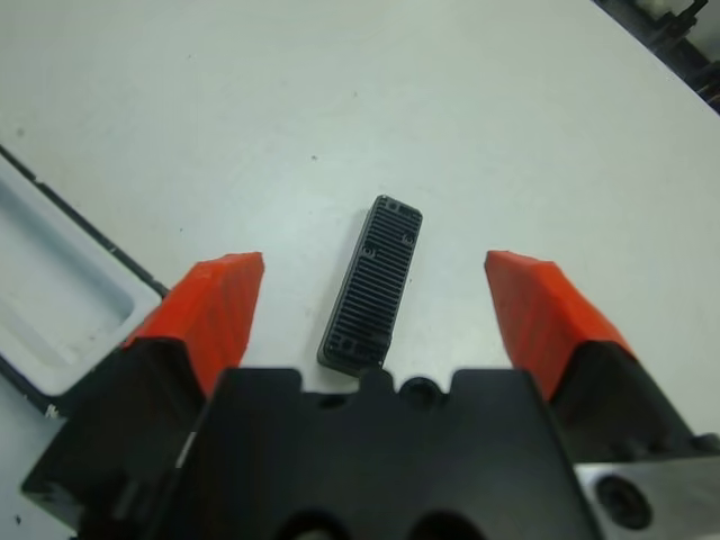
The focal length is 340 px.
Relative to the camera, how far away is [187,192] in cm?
15.8

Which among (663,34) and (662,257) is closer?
(662,257)

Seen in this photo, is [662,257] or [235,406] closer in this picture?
[235,406]

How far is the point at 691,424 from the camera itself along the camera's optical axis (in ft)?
0.639

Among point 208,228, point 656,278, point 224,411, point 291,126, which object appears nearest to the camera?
point 224,411

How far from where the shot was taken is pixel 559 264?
21.0 cm

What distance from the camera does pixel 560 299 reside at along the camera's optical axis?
0.085 m

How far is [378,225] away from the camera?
0.163 metres

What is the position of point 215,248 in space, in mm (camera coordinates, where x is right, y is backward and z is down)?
(-71, -153, -20)

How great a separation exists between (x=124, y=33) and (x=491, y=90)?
0.239 metres

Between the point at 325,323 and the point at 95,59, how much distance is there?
183 mm

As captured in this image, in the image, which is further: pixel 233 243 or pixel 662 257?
pixel 662 257

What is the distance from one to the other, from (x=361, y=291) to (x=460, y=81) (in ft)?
0.645

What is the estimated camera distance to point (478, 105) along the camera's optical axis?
24.3 centimetres

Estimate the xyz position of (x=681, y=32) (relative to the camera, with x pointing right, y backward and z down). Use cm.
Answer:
(199.7, -204.7, -167.2)

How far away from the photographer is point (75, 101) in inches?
6.22

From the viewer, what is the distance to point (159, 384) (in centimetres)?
7.1

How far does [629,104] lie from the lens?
309 millimetres

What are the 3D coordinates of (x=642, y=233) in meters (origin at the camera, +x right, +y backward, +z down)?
(0.200, -0.245, -0.043)

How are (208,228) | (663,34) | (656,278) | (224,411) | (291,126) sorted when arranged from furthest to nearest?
(663,34), (656,278), (291,126), (208,228), (224,411)

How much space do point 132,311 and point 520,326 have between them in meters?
0.128

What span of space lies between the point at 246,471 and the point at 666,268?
30.3 centimetres

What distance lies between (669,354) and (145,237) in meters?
0.302
